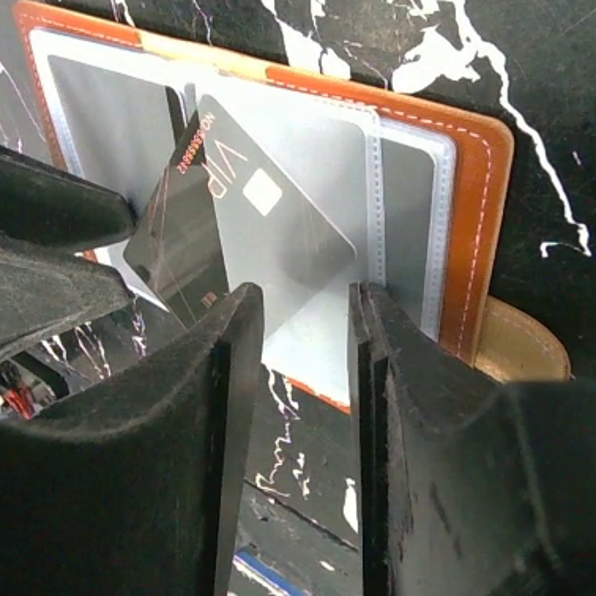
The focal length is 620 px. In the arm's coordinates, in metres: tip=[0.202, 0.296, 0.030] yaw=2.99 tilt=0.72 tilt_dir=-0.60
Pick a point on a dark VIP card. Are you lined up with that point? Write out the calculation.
Dark VIP card: at (227, 221)
Where the gripper would land if lowered vertically: (328, 274)
Offset right in the image: about -0.034 m
Offset up in the image: about 0.003 m
Image right, in the arm's axes = (cos(yaw), sin(yaw)) = (cos(2.99), sin(2.99)) = (-0.989, 0.151)
Image up, in the arm's axes = (-sin(yaw), cos(yaw)) = (-0.151, -0.989)
Move = offset right * image right + offset up * image up = -0.034 * (-0.989, 0.151) + 0.003 * (-0.151, -0.989) = (0.033, -0.008) m
Target = tip + move = (0.202, 0.296) + (0.033, -0.008) = (0.235, 0.288) m
Distance to move = sqrt(0.033^2 + (-0.008)^2) = 0.034 m
Lined up (within 0.02 m)? 0.034 >= 0.02, so no
